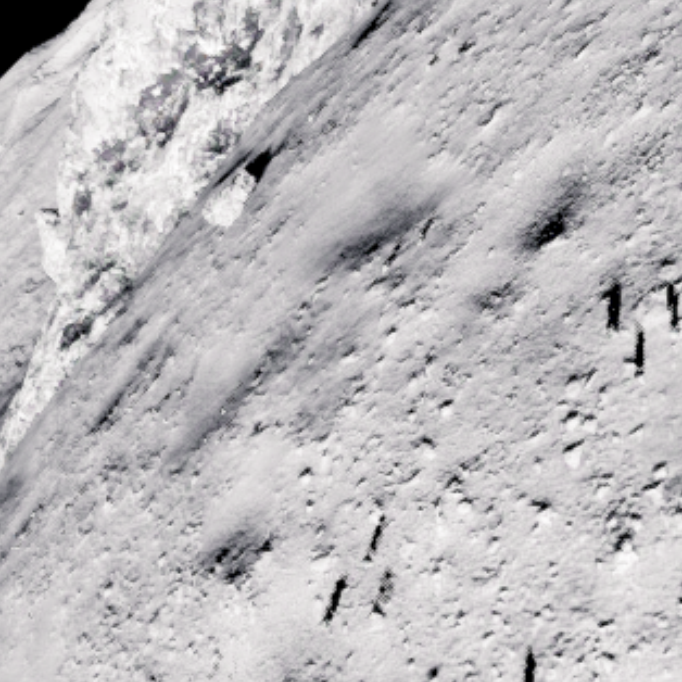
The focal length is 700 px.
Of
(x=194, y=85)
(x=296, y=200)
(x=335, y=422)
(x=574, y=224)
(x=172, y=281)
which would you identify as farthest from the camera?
(x=194, y=85)

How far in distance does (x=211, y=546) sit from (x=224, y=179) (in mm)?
4867

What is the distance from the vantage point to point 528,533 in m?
2.34

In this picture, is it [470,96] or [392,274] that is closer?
[392,274]

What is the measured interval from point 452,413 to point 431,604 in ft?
2.68

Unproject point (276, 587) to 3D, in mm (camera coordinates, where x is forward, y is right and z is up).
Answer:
(3313, -290, -1189)

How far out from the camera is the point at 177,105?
31.4ft

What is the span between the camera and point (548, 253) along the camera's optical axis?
9.82 ft

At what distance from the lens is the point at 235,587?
141 inches

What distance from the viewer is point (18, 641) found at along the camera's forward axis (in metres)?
5.44

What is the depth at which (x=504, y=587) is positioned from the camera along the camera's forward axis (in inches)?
91.3

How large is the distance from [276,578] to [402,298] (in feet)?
5.09

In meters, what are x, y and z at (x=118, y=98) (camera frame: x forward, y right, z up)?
(9.96, -2.74, 3.04)

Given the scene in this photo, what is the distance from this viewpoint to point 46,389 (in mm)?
9542

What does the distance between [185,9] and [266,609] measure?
8.29m

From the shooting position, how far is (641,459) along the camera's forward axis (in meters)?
2.13

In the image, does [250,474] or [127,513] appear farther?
[127,513]

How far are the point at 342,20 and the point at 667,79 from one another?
4.92 metres

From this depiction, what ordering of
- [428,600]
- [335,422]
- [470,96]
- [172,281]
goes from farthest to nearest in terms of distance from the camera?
[172,281] → [470,96] → [335,422] → [428,600]

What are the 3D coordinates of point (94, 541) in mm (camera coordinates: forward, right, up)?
(5249, -1727, -1476)

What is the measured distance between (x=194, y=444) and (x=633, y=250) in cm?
317

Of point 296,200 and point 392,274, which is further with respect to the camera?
point 296,200

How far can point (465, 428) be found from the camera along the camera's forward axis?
112 inches
